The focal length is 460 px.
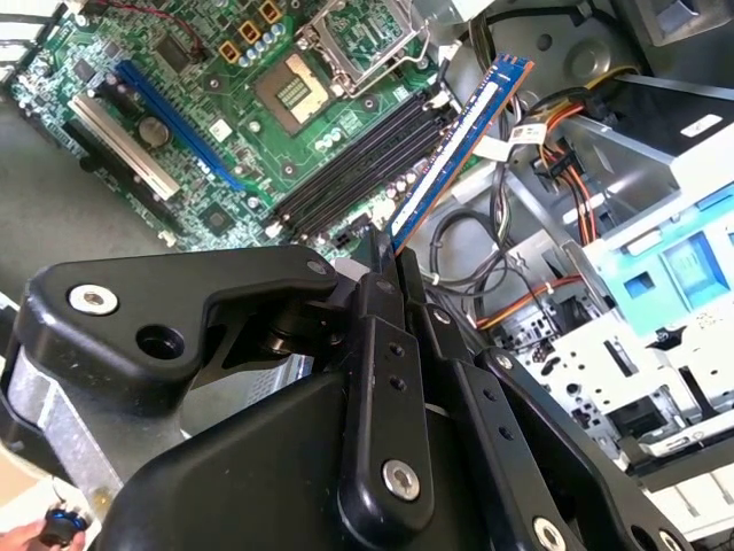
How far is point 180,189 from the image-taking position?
0.343 metres

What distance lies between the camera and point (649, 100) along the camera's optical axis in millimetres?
232

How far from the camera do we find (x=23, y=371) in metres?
0.069

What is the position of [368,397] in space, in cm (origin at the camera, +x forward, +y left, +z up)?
(7.7, -0.1, -2.1)

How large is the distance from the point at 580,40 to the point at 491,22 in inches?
2.44

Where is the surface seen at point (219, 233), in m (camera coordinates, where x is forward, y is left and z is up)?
(0.359, 0.116, 0.032)

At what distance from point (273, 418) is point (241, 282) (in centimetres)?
3.2

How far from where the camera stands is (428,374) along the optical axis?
0.346ft

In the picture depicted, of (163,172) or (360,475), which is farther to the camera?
(163,172)

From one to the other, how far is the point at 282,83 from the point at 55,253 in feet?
0.594

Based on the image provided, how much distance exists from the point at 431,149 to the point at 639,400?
20.6cm

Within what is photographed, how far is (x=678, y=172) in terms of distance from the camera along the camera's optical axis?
0.602 ft

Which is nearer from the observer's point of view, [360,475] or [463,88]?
[360,475]

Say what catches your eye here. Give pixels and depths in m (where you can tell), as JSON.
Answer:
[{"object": "green motherboard", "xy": [228, 127], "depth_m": 0.321}, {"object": "ram", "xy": [461, 146]}]

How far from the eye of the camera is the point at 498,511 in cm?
6.6

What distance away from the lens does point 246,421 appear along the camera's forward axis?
0.069 m

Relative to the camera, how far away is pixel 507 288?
1.236 feet
